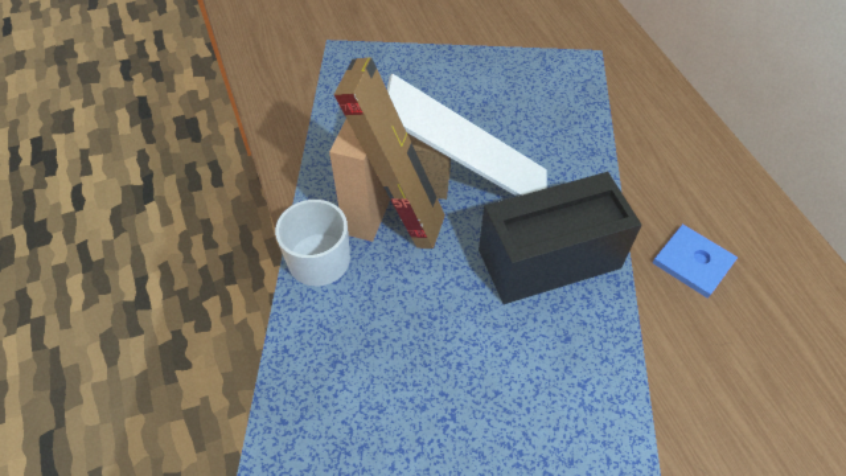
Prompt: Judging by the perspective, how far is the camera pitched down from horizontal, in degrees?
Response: ~56 degrees

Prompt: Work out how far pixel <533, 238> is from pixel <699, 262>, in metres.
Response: ~0.190 m

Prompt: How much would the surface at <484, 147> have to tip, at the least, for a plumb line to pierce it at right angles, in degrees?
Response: ~36 degrees

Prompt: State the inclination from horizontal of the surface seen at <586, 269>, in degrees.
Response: ~90 degrees

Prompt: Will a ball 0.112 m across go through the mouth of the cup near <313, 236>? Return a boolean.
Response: False

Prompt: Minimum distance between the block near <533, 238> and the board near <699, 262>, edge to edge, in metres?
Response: ~0.033 m

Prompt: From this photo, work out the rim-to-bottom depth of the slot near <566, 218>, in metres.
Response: ~0.008 m

